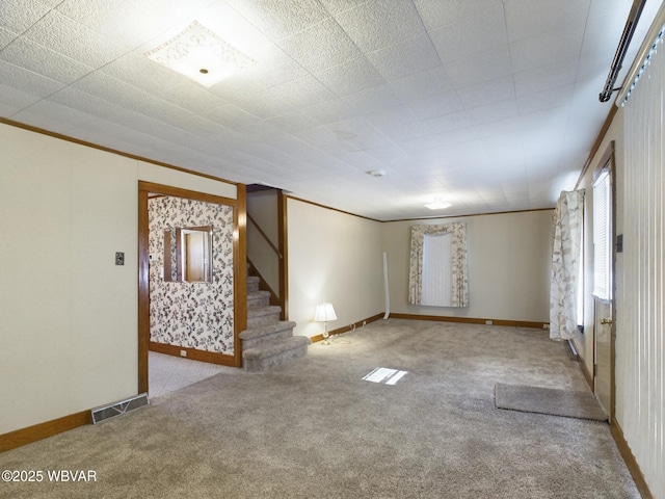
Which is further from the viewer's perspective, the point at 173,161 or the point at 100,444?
the point at 173,161

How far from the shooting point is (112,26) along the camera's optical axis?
5.17 feet

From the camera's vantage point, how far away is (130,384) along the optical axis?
3338 millimetres

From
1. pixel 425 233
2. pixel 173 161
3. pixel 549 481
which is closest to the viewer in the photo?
pixel 549 481

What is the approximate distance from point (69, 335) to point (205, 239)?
94.0 inches

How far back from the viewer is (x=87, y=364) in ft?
9.91

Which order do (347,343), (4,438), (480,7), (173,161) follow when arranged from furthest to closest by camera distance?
(347,343) > (173,161) > (4,438) > (480,7)

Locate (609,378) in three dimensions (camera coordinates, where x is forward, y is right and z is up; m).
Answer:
(2.74, 2.18, -1.02)

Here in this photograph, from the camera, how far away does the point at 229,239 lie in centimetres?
478

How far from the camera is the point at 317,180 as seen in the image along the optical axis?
14.8 feet

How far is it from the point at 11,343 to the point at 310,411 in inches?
93.8

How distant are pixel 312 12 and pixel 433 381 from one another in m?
3.72

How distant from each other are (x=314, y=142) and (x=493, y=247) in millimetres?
5808

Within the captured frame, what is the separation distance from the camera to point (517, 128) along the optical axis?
112 inches

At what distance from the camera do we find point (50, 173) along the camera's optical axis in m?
2.82

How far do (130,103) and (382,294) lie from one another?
7223 millimetres

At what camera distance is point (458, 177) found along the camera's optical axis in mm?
4395

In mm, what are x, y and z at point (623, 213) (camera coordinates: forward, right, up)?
(2297, 1921, 236)

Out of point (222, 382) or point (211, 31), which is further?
point (222, 382)

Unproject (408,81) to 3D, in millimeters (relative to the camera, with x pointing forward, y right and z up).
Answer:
(2094, 459, 1008)

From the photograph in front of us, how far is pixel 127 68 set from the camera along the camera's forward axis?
1.92 m

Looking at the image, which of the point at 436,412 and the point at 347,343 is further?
the point at 347,343

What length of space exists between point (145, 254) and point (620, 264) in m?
4.01
